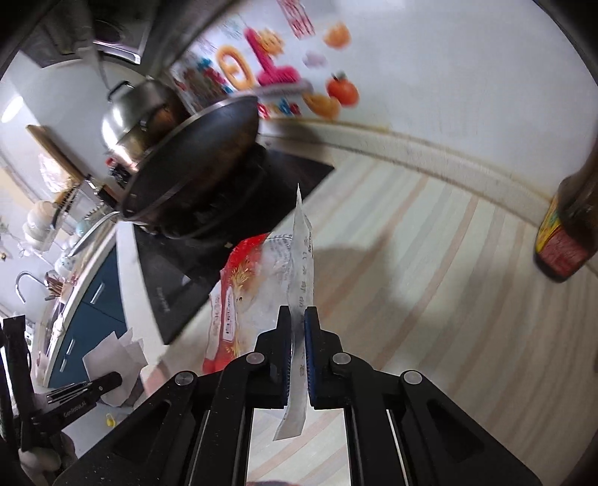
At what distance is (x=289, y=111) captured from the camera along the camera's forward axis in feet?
1.39

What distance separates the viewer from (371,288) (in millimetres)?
234

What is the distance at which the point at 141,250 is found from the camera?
485 mm

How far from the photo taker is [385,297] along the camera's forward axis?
22.3 cm

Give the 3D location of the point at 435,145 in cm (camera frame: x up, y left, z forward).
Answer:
(14.9, -19.2, 25.0)

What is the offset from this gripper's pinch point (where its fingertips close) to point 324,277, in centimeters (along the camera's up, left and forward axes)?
(0.8, -3.0, 13.5)

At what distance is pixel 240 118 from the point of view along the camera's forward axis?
0.35 meters

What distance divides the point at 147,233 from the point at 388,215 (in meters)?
0.58

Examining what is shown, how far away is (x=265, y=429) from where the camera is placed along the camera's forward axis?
18.9 cm

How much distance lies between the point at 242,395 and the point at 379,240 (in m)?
0.24

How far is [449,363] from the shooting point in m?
0.16

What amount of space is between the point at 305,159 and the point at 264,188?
96 millimetres

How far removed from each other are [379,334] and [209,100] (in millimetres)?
806

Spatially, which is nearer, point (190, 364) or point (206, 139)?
point (190, 364)

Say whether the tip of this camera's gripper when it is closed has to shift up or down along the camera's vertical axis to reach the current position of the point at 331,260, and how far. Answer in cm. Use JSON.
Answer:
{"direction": "up", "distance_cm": 2.8}

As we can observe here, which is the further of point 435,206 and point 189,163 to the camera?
point 189,163

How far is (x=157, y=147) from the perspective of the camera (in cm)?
40.4

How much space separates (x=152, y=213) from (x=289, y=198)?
0.688 ft

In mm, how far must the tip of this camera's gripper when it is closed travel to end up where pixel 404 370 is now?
132

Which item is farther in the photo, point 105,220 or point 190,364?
point 105,220

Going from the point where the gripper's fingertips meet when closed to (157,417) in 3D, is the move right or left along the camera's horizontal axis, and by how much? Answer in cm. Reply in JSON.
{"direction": "left", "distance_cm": 4.5}

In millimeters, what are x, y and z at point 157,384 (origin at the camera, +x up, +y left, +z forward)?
(-202, 214, 261)

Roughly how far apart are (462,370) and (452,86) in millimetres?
296

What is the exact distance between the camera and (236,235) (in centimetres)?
35.4

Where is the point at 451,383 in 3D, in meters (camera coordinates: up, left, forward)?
(-0.121, -0.143, 0.151)

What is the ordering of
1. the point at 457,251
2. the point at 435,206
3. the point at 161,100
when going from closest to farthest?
the point at 457,251 < the point at 435,206 < the point at 161,100

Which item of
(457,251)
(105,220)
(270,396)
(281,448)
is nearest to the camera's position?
(270,396)
